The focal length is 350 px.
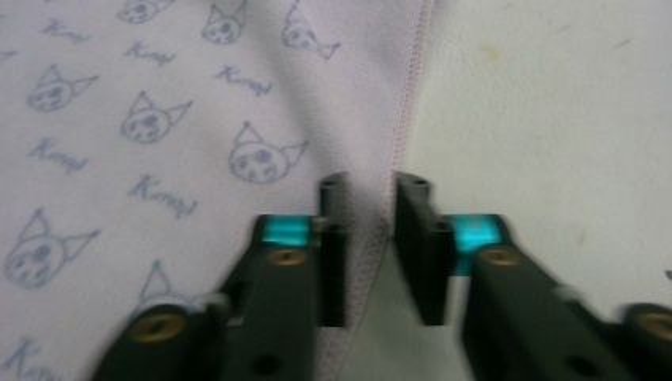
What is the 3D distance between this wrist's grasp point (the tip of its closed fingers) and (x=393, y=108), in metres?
0.043

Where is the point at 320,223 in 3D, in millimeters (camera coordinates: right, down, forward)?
(-3, 7, 80)

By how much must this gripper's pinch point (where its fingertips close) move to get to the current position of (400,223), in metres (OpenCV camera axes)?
(0.008, 0.000, -0.022)

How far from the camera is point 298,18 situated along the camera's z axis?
6.39 inches

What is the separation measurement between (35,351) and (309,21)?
0.157 meters

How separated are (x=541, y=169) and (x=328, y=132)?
0.076 m

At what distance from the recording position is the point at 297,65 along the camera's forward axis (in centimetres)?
14.6

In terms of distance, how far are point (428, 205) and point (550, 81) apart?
9.7 centimetres

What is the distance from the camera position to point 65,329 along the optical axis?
95mm

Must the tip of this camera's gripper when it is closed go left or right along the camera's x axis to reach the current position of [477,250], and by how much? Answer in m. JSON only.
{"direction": "right", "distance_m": 0.021}

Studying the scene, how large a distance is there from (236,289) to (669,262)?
12.4 centimetres

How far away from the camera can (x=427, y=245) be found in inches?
2.94

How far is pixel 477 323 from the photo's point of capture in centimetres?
6.4

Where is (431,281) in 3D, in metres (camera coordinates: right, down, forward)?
(0.021, 0.020, 0.076)

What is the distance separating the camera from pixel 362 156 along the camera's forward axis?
0.381 feet

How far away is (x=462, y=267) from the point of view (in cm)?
7.4

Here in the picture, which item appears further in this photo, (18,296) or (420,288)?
(18,296)

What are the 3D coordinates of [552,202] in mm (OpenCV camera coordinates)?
(72, 4, 114)

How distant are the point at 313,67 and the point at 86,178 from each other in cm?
9.9

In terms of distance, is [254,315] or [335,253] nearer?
[254,315]

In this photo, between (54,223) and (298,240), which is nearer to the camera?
(298,240)

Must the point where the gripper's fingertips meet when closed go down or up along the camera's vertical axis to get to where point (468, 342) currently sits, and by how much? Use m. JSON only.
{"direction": "down", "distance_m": 0.021}

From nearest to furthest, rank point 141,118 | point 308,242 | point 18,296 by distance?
point 308,242 < point 18,296 < point 141,118

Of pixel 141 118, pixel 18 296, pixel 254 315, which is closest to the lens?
pixel 254 315

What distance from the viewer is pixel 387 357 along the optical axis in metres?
0.098

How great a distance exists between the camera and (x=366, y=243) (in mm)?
98

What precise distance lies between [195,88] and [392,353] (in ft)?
0.443
